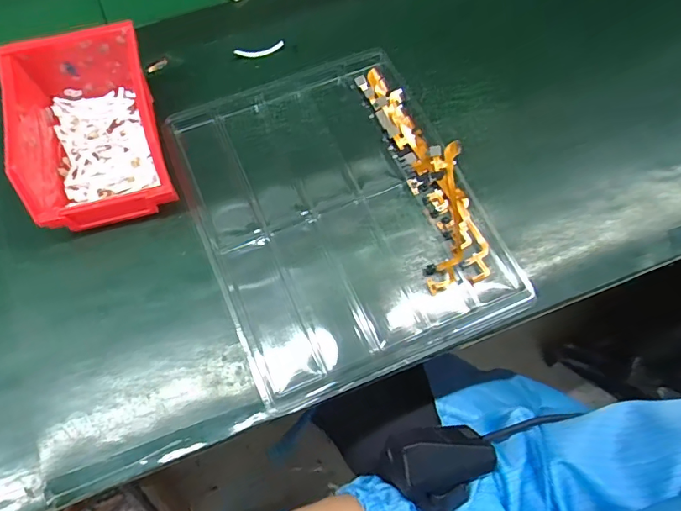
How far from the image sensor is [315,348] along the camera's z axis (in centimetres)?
35.8

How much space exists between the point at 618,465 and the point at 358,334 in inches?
6.98

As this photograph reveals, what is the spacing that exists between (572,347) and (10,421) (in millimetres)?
1094

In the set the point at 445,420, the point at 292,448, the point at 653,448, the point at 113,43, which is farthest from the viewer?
the point at 292,448

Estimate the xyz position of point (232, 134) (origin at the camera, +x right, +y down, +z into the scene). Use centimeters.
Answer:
(-9.8, -10.8, 42.3)

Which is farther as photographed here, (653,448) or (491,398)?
(491,398)

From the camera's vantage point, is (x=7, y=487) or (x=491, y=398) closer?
(x=7, y=487)

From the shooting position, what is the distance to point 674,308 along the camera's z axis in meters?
0.943

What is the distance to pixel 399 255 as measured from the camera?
39.3cm

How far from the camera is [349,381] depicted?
35.4 cm

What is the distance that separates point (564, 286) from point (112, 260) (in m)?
0.369

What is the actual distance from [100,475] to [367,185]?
0.298m

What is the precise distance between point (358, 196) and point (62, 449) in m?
0.292

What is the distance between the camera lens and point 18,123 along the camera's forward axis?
34.0cm

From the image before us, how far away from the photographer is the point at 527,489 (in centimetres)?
33.1

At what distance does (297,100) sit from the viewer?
43.5 centimetres

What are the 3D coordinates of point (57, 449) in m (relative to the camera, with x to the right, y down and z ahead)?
(-0.198, 0.135, 0.319)

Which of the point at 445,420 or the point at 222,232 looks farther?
the point at 445,420

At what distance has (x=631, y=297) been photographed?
96.7cm

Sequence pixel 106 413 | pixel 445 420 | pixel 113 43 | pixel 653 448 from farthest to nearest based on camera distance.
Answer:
pixel 445 420 > pixel 113 43 > pixel 106 413 > pixel 653 448

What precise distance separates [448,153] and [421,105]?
6.9cm

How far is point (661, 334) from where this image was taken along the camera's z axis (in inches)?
40.43

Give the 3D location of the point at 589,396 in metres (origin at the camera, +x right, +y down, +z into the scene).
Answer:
(0.565, 0.321, 1.146)
